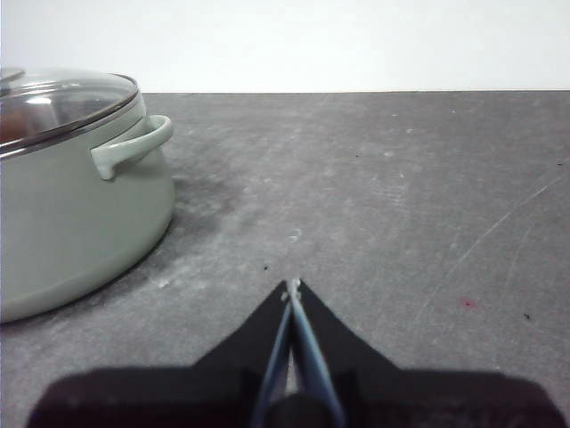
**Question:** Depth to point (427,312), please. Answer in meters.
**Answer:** 0.286 meters.

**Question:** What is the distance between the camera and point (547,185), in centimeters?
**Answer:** 41.0 centimeters.

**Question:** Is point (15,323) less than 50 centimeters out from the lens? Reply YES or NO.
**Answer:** YES.

